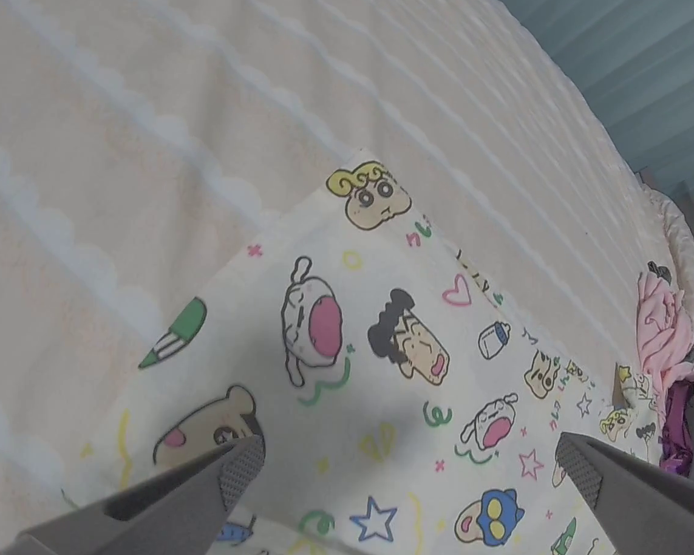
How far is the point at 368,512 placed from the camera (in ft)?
0.447

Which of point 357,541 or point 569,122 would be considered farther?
point 569,122

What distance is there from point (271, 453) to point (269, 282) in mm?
79

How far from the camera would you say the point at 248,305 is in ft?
0.483

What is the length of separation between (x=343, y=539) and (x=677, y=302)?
2.262 ft

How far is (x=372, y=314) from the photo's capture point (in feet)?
0.580

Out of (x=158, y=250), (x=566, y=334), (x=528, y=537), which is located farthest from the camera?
(x=566, y=334)

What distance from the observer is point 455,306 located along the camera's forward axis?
0.681ft

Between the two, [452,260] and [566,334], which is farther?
[566,334]

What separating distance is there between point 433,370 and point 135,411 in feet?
0.514

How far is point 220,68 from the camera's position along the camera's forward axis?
0.605 feet

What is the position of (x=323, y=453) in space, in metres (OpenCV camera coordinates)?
(-0.013, 0.082, 0.138)

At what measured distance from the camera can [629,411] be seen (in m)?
0.247

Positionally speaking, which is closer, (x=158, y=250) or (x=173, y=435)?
(x=173, y=435)

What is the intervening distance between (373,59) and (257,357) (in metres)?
0.275

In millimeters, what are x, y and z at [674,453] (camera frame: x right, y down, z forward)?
(547, 308, 306)

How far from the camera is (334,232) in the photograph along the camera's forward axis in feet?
0.606

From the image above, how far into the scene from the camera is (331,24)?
0.833ft

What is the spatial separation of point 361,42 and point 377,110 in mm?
96

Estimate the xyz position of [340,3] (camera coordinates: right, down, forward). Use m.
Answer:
(-0.020, -0.292, 0.276)

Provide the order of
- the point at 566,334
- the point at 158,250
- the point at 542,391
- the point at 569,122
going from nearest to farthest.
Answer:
the point at 158,250
the point at 542,391
the point at 566,334
the point at 569,122

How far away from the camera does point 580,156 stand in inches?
19.23

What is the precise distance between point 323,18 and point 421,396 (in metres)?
0.333
